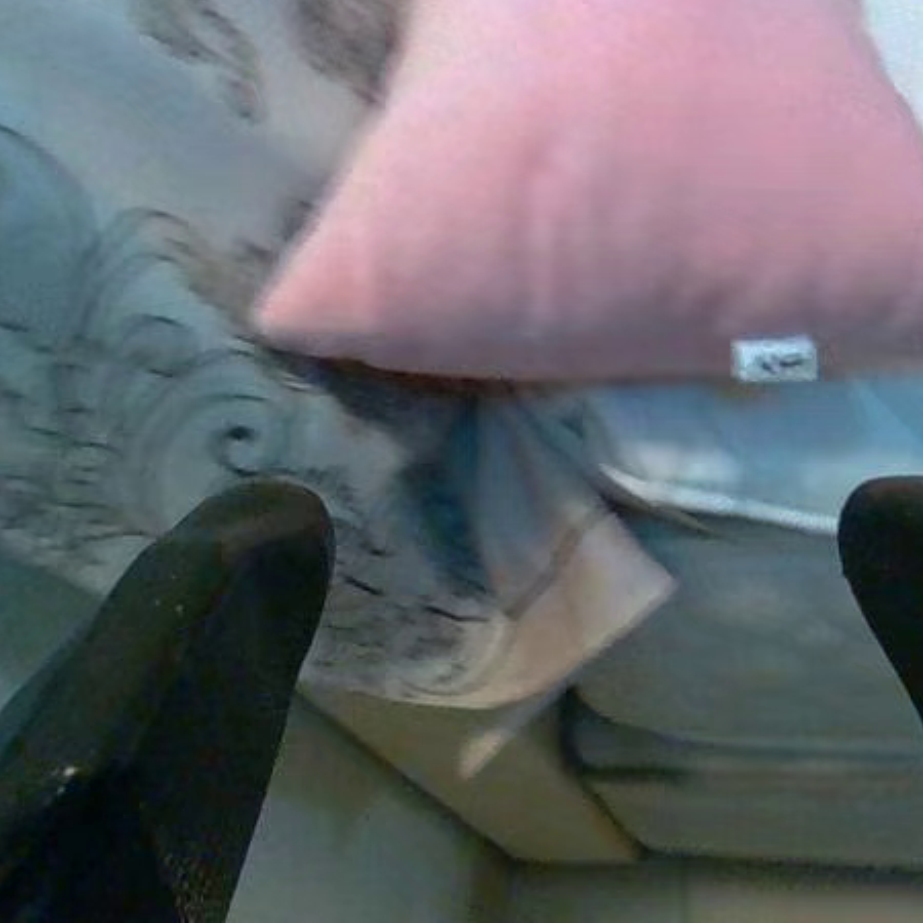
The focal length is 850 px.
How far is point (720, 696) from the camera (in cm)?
54.4
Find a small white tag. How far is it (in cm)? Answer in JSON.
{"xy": [772, 362], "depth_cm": 34.4}
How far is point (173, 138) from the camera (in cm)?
31.4
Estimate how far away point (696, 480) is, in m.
0.403
